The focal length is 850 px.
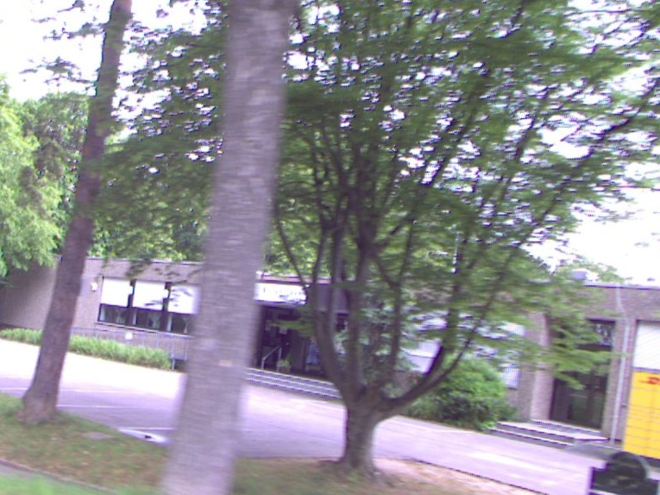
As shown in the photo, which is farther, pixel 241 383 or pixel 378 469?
pixel 378 469

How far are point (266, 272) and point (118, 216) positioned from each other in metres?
9.33

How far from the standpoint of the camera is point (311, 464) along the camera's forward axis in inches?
549

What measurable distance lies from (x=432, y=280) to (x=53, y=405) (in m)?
7.01

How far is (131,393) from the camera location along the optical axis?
2151 centimetres

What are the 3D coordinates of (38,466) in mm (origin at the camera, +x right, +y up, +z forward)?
(-4106, -2985, 11387)

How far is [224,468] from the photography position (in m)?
5.40

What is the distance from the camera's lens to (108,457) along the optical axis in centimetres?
1220

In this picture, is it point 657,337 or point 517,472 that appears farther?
point 657,337

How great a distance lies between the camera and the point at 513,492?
15.2 meters

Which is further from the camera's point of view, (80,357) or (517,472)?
(80,357)

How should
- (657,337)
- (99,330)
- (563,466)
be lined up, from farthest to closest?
1. (99,330)
2. (657,337)
3. (563,466)

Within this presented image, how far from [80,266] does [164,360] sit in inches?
757

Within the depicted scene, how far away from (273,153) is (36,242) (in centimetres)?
3801

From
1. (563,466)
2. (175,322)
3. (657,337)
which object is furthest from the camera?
(175,322)

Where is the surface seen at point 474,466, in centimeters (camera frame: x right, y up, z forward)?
(278, -417, 1734)

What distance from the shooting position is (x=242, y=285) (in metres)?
5.51

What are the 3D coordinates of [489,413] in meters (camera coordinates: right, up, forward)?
(4.19, -4.35, 24.01)

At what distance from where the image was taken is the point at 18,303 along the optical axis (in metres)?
44.5

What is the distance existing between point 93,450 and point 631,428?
43.6 feet

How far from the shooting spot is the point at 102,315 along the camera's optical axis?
39.7m

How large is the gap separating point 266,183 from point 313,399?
73.5 ft

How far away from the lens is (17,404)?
15.8 metres
